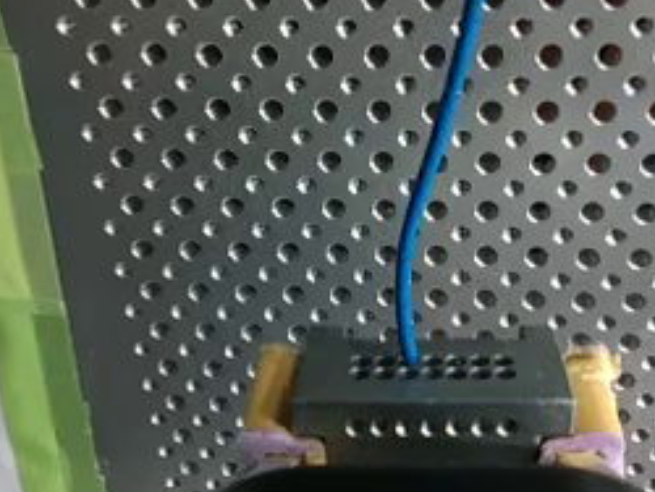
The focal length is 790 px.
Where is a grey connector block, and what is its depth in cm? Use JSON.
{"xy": [465, 409], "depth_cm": 11.2}
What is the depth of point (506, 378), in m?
0.12
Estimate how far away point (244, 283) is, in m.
0.33
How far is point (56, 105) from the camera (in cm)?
29.5
